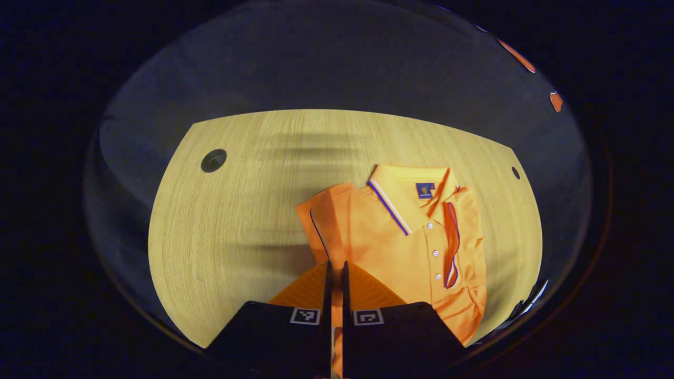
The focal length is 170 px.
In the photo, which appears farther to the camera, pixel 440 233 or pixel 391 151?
pixel 391 151

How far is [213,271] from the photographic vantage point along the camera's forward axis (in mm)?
170

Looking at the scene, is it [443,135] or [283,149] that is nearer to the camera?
[283,149]

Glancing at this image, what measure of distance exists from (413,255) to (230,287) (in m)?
0.264

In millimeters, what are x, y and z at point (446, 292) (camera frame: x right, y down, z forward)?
(172, 177, 176)

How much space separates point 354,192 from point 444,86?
13.21 inches

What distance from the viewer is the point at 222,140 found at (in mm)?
280

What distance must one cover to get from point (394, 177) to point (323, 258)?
0.173 m

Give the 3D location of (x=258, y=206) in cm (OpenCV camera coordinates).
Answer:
(-11.5, 2.1, 22.6)

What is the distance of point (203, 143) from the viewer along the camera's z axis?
0.273 m

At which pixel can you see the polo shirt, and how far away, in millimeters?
(406, 248), 209 millimeters

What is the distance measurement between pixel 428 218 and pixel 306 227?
0.181m

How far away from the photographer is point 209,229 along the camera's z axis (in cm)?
19.9

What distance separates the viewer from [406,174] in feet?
0.867

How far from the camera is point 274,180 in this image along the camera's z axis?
0.248 meters

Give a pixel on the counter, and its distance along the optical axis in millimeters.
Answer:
[236,221], 212 millimeters

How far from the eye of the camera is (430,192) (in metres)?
0.256

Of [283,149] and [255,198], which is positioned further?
[283,149]

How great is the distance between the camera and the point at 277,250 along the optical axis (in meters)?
0.200
